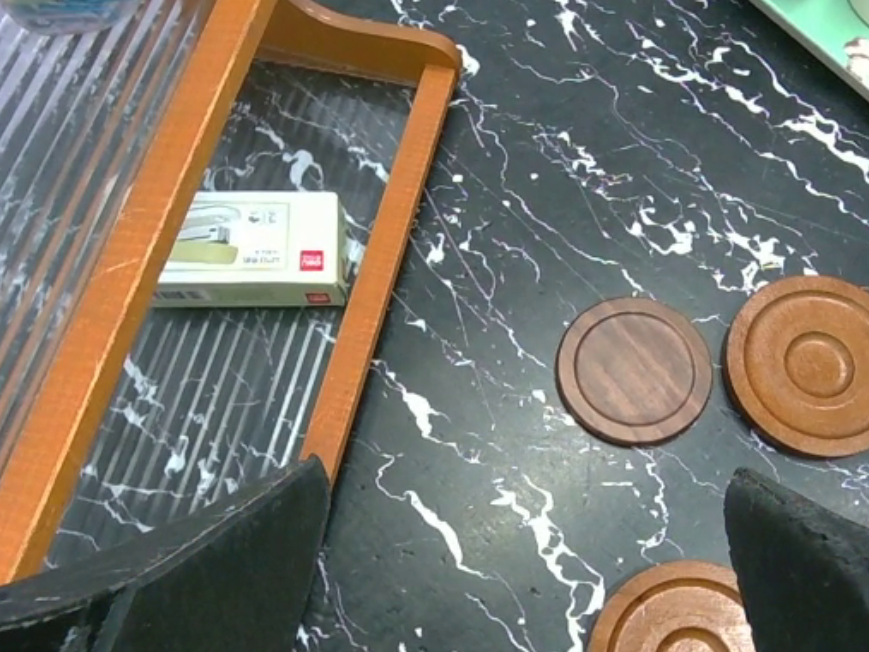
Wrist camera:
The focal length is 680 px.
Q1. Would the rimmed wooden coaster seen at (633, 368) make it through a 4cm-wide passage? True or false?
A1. false

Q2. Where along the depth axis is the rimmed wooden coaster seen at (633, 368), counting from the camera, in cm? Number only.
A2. 38.6

